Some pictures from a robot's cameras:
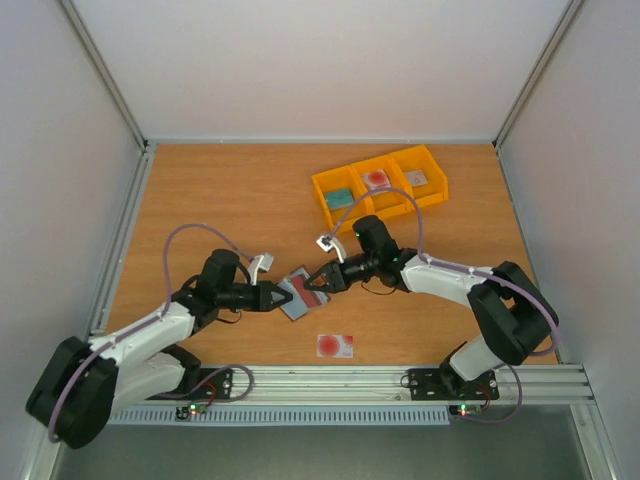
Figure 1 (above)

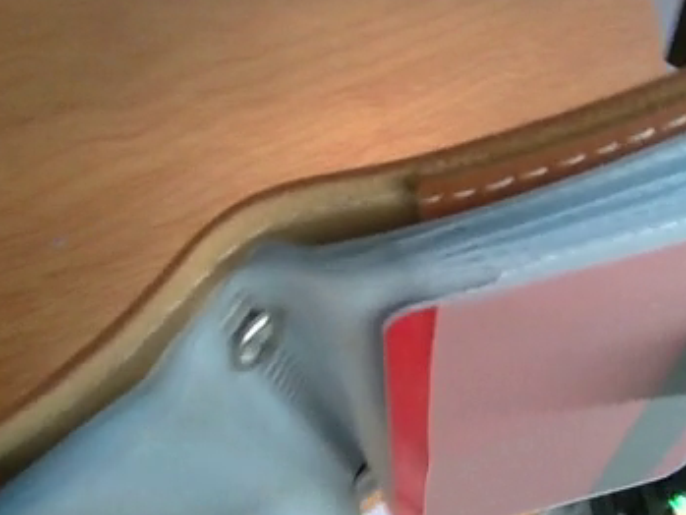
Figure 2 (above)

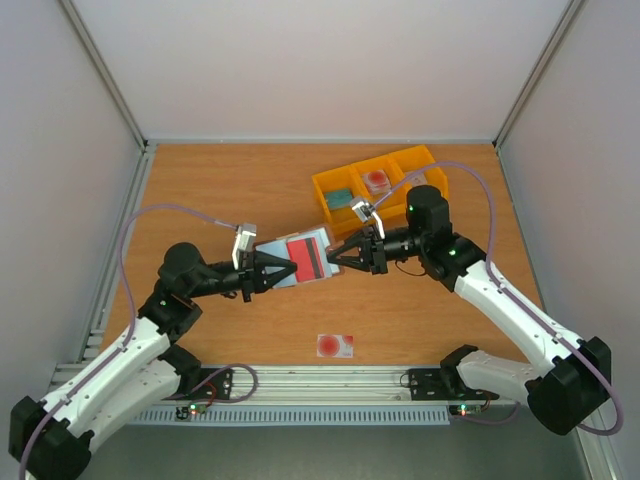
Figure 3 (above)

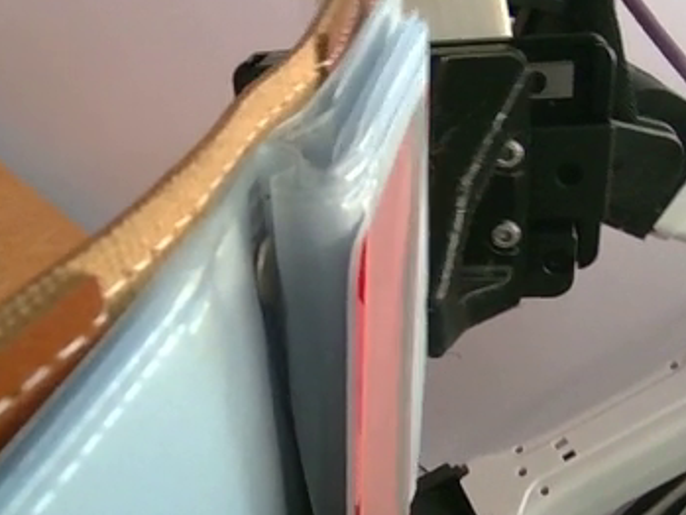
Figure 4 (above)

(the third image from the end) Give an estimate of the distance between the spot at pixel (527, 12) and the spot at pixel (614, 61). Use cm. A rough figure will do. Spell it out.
fourteen centimetres

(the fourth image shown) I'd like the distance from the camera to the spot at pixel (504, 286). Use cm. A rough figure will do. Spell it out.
nineteen centimetres

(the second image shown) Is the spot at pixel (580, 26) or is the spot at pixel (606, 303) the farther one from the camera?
the spot at pixel (580, 26)

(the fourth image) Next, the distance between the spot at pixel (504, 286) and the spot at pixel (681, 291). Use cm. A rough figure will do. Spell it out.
fifty-nine centimetres

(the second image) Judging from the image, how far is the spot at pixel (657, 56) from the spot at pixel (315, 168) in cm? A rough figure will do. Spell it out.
forty-six centimetres

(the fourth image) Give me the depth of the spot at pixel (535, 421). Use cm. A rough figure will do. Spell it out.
seventy-seven centimetres

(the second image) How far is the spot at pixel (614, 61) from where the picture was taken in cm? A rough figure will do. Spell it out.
fifty-one centimetres

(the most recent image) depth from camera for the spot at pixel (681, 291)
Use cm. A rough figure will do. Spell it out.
seventy-one centimetres

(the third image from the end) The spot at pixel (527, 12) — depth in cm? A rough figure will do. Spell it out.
forty-one centimetres

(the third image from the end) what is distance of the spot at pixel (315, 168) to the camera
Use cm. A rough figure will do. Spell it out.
twenty-five centimetres

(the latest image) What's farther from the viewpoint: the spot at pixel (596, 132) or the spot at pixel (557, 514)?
the spot at pixel (557, 514)

